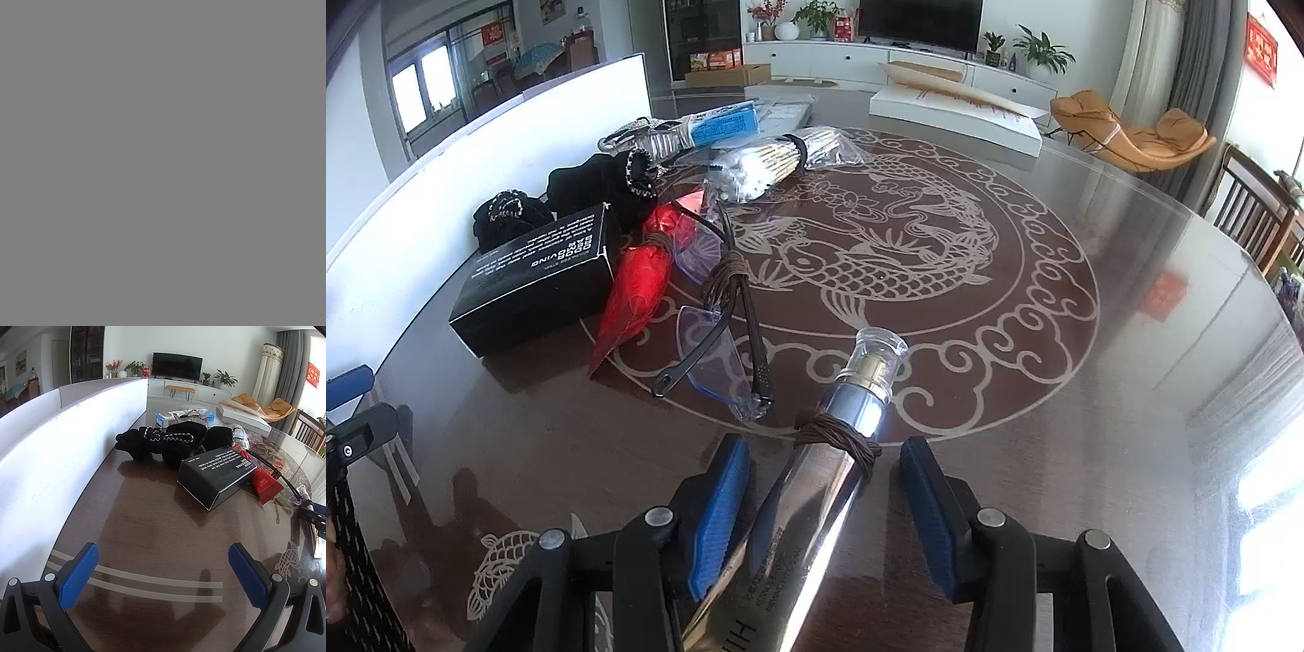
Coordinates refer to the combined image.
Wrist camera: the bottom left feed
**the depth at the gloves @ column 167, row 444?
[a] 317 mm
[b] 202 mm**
b

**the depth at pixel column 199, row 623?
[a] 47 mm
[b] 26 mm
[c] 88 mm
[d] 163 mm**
c

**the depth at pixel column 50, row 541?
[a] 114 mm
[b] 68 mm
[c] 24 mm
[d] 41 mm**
a

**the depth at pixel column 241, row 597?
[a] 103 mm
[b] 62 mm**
a

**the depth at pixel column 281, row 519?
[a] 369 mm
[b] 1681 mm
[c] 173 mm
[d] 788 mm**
c

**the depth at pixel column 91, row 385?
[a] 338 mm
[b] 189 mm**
a

